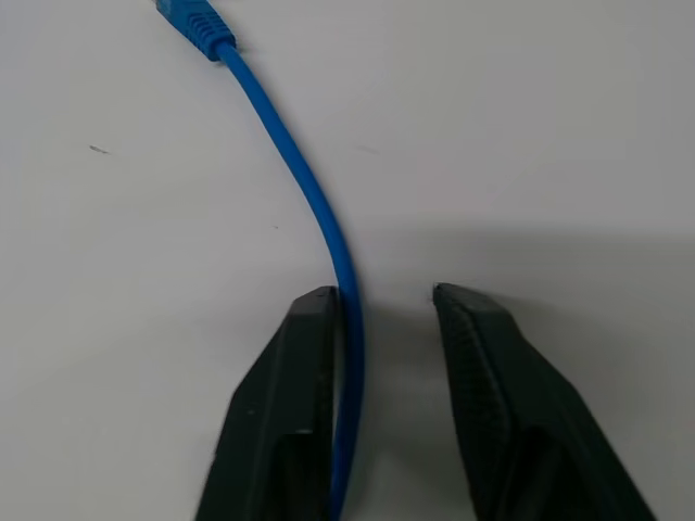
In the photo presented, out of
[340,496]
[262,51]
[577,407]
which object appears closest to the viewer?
[577,407]

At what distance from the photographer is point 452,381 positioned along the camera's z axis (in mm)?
82

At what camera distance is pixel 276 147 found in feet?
0.362

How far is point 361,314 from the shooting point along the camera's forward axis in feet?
0.320

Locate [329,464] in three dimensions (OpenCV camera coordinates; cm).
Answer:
(-0.2, 3.5, 7.3)

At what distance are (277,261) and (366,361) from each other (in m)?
0.033

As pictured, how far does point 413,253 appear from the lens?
103mm

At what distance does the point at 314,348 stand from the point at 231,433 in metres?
0.018

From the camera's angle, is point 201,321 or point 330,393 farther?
point 201,321

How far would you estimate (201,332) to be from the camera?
10.5 cm

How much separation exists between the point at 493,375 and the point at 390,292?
0.130 feet

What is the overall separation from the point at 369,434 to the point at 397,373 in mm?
14

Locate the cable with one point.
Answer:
[315,201]

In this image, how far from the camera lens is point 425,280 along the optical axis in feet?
0.333

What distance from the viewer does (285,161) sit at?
0.112 metres

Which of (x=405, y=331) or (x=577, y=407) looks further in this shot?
(x=405, y=331)

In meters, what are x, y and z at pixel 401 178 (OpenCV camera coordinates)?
(0.015, -0.021, 0.109)

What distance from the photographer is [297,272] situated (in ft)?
0.346
